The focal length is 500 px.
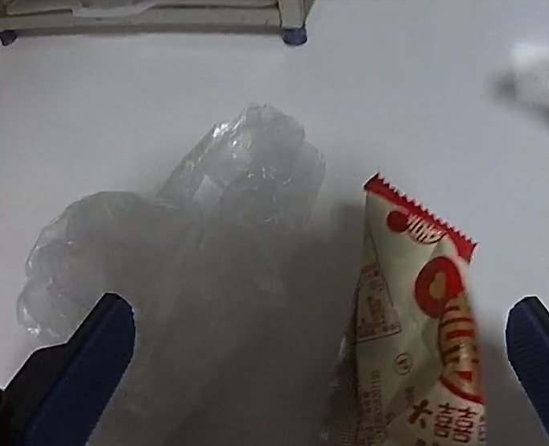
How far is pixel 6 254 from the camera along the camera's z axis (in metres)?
0.184

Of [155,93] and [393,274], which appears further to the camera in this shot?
[155,93]

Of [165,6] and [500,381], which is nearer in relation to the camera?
[500,381]

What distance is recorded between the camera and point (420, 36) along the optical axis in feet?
0.740

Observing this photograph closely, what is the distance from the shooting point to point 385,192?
0.432ft

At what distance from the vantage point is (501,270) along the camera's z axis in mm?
149

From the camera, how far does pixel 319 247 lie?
16.6 centimetres

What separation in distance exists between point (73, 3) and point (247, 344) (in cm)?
22.2

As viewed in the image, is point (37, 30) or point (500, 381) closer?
point (500, 381)

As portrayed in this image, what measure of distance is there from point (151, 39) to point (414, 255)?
0.205 meters

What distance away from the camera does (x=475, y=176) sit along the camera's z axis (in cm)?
17.2

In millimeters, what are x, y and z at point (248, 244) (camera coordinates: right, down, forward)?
(-9, 7, 168)

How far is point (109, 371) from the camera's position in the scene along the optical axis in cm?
10.2

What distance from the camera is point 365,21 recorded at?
239mm

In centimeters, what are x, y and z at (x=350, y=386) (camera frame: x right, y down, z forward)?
(2.0, 4.6, 13.2)

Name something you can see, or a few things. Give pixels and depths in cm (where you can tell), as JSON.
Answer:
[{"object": "red-and-cream snack wrapper", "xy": [402, 415], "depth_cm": 10.6}, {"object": "crumpled clear plastic bag", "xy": [177, 221]}]

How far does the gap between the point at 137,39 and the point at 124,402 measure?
20.2 centimetres

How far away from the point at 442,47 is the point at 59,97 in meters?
0.199
